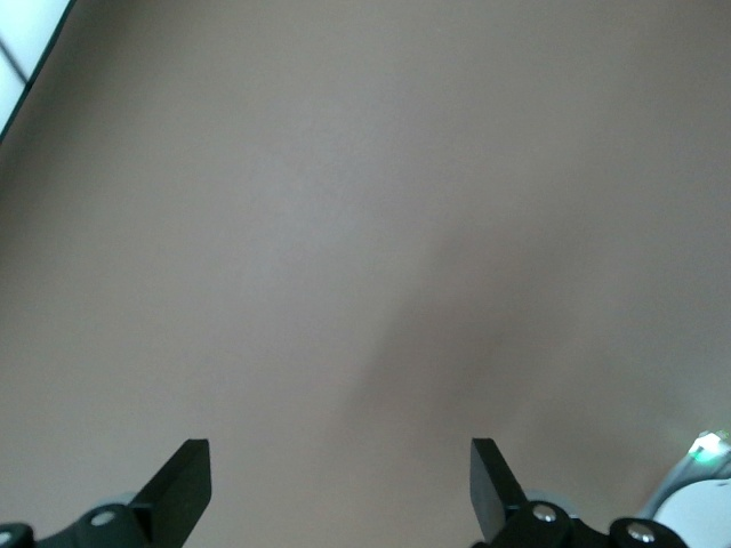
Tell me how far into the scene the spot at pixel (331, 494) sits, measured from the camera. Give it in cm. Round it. I'd estimate 53 cm.
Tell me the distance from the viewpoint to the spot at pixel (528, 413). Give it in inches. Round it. About 21 in from the camera.
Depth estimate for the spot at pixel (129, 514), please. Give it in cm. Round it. About 11 cm.
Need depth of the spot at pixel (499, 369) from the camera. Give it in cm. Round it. Close to 52 cm.
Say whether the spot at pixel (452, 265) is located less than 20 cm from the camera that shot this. no
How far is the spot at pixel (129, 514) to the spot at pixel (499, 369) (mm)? Estimated: 469 mm.
